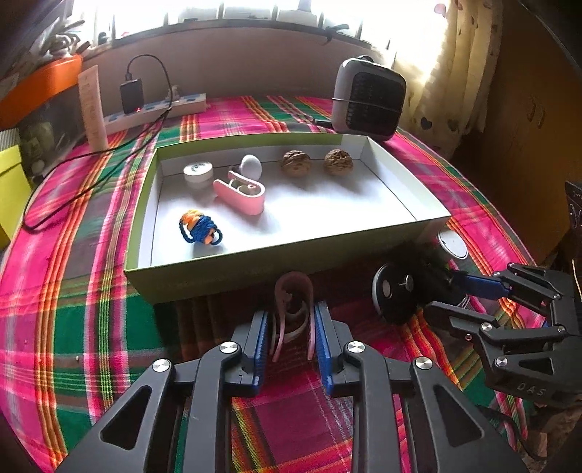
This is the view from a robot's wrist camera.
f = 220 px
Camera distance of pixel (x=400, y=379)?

6.3 cm

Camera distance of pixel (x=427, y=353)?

11.7 cm

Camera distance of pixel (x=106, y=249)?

13.5 cm

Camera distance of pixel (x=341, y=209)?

19.5 cm

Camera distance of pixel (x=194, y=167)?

17.8 cm

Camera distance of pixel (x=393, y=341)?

12.3 cm

